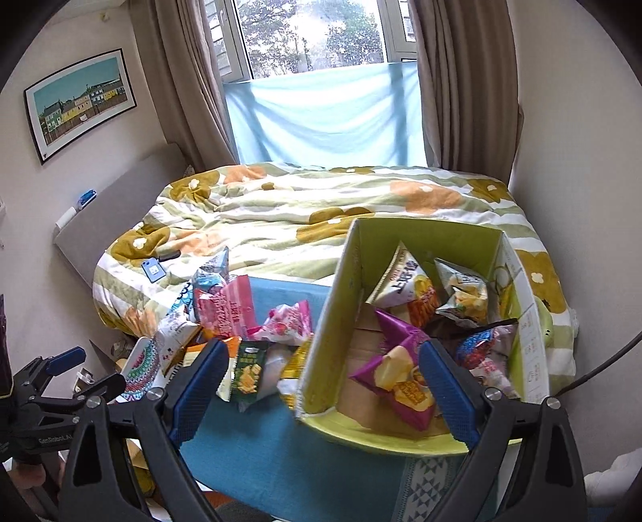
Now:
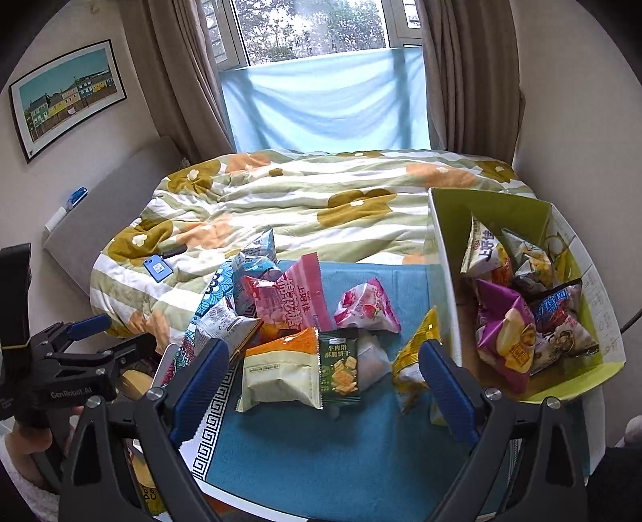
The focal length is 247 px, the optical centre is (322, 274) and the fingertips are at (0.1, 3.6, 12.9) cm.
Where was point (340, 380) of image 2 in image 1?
[245, 381]
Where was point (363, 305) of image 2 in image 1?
[275, 323]
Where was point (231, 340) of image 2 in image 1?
[178, 338]
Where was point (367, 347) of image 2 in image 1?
[275, 359]
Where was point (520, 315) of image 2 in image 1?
[408, 354]
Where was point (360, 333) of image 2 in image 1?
[274, 346]
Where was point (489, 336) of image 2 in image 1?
[366, 369]
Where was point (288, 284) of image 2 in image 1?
[221, 300]
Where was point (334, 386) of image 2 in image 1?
[240, 386]
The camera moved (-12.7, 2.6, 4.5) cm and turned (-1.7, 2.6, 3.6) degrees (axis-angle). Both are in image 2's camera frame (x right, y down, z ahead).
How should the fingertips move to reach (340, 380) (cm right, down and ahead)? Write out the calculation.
Same point in image 1: (245, 381)
Lens distortion: too large to triangulate
Depth by eye ≈ 25.2 cm
Right of the camera ≈ 2.0 cm
Down from the camera ≈ 11.6 cm
Offset = (right, down, depth) - fingertips = (2.0, 11.6, 25.2) - (0.1, 3.6, 12.9) = (1.9, 8.0, 12.3) cm
Would the fingertips close on that exact spot? no
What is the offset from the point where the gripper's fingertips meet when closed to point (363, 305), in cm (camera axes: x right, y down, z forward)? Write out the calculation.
Same point in image 1: (275, 323)
Lens distortion: small
Corrected for the turn = (275, 323) rotated by (1.7, -2.6, -3.6) degrees = (267, 319)
Parallax in x = 267 - 363 = -96 px
Pixels from centre = 267 - 322 = -55 px
Depth = (focal length * move right - pixels from centre * move ahead) / parallax = (247 * (-12.7) - (-55) * 4.5) / (-96) = (-3136.9 - (-247.5)) / (-96) = -2889.4 / (-96) = 30.1 cm
Right of the camera ≈ 5.2 cm
Down from the camera ≈ 3.9 cm
Offset = (right, down, depth) - fingertips = (5.2, 3.9, 30.1) - (0.1, 3.6, 12.9) = (5.1, 0.3, 17.2) cm
Would the fingertips close on that exact spot? no
